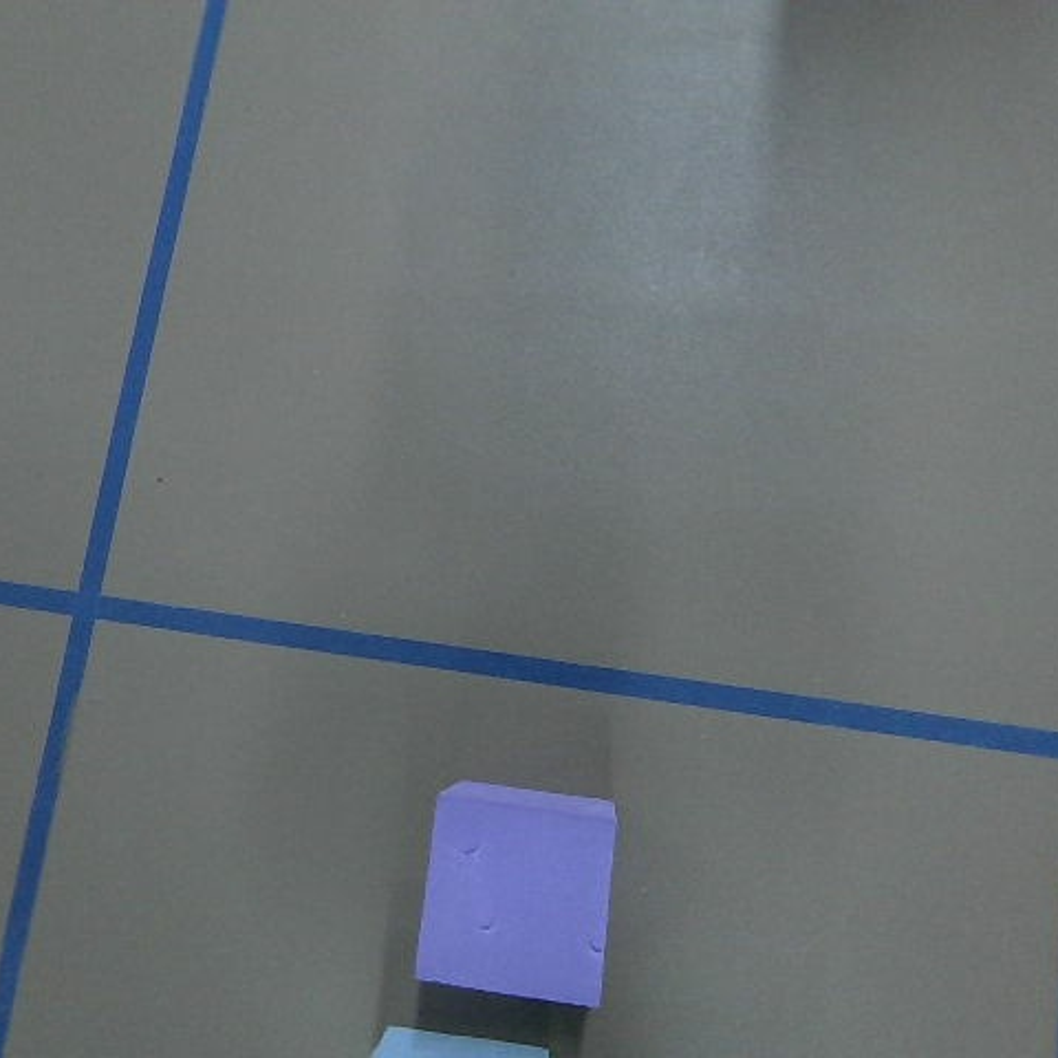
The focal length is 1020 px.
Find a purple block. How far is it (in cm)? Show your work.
Pixel: (519, 858)
Opposite edges: (429, 881), (608, 904)
Size in the image = √((608 − 429)² + (904 − 881)²) = 180 px
Physical size ≈ 6.0 cm
Depth = focal length × physical size ÷ size in the image = 1020 × 6.0 ÷ 180 = 34.0 cm
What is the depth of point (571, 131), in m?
0.444
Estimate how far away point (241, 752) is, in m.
0.411
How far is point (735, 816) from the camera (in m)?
0.392
